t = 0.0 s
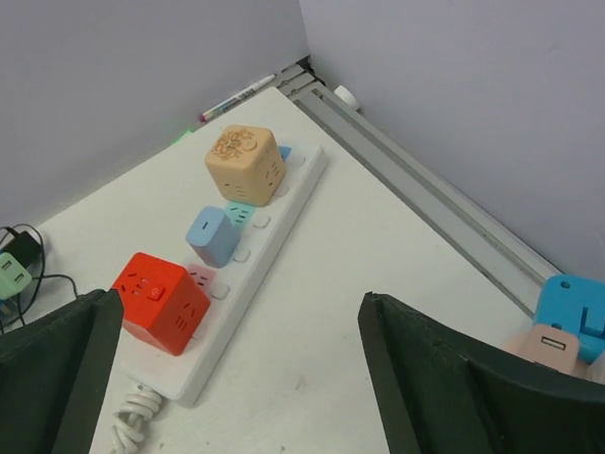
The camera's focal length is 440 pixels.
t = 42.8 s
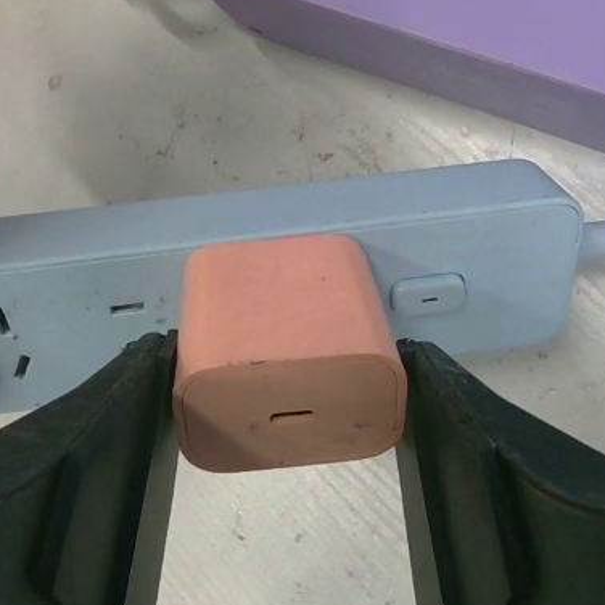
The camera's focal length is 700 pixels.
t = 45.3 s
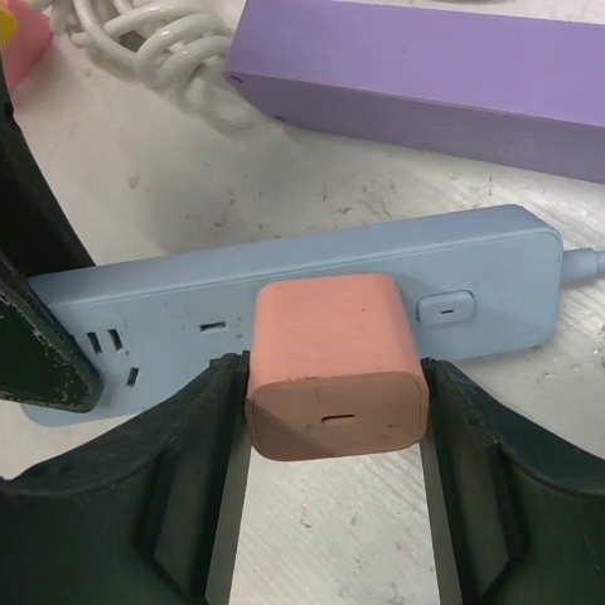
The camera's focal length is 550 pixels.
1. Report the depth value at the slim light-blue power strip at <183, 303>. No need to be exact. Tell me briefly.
Close to 0.16 meters.
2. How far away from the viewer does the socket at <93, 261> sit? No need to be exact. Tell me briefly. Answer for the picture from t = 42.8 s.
That's 0.15 meters.
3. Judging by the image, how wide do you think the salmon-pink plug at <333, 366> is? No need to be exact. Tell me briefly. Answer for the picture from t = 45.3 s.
About 0.04 meters.
